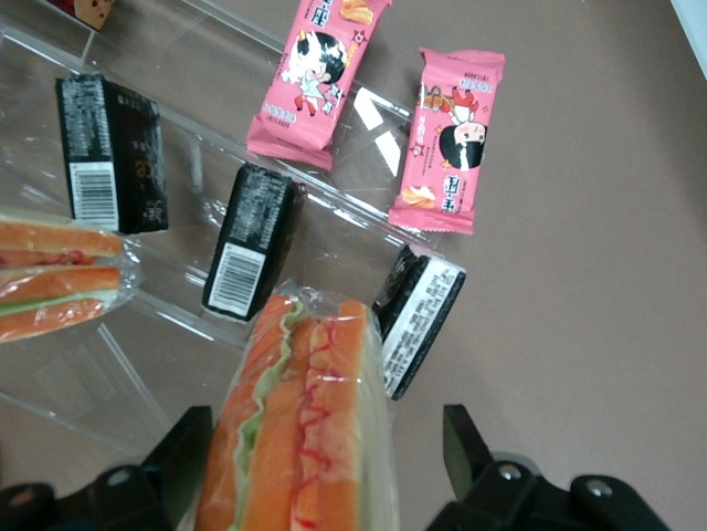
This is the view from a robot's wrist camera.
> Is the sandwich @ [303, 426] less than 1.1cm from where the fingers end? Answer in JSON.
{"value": false}
